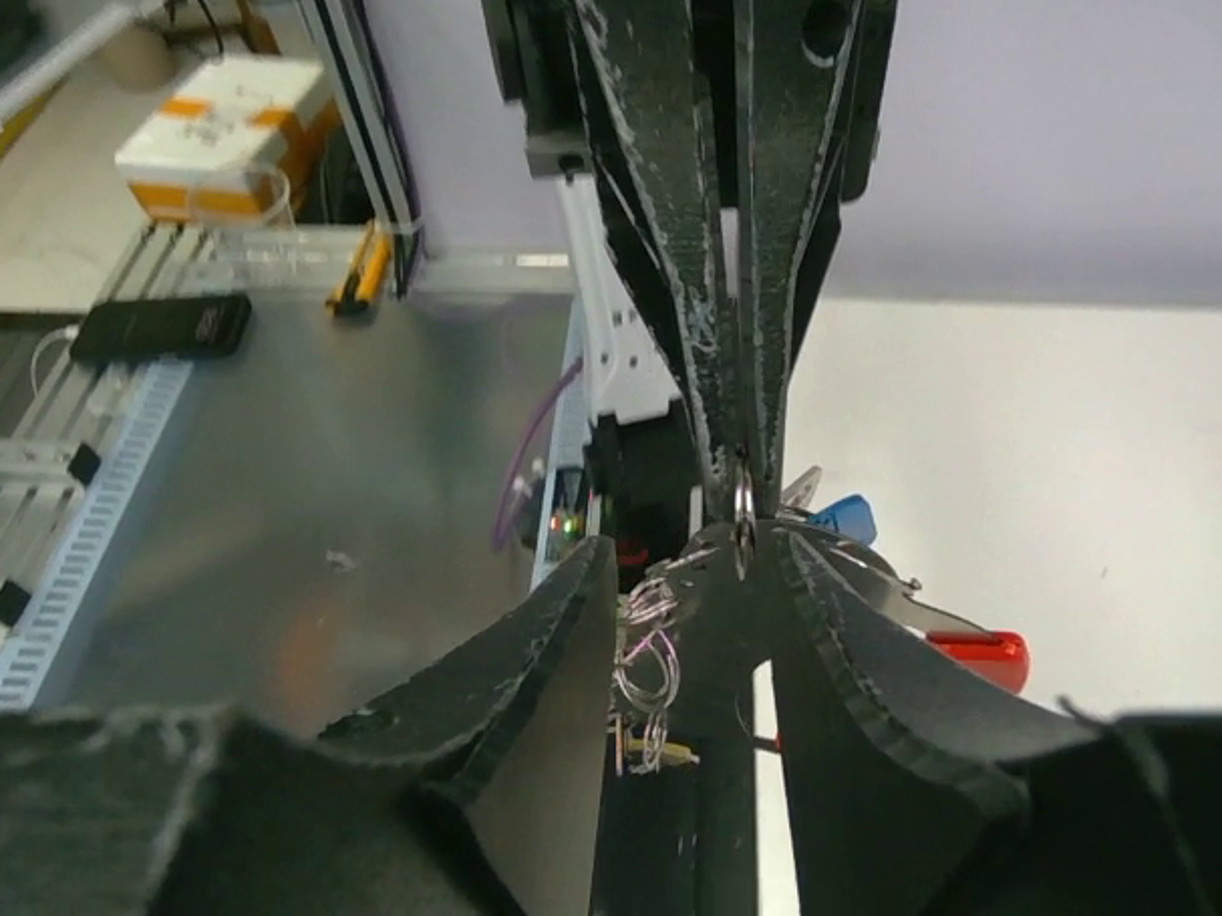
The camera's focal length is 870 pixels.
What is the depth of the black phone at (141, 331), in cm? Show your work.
Real span ≈ 15.6 cm
Opposite edges: (76, 337), (246, 323)
Span in pixels = sqrt((246 - 76)^2 + (337 - 323)^2) = 171 px
Distance = focal length * real span / span in pixels = 870 * 15.6 / 171 = 79.4 cm
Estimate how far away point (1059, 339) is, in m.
0.81
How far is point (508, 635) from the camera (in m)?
0.10
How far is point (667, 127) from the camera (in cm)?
14.5
